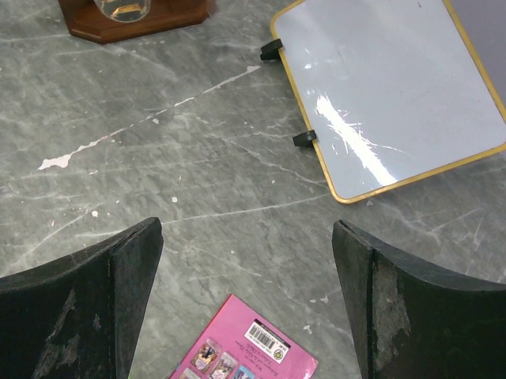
**What is the separation between the fingertips and the pink booklet?**
26.2 cm

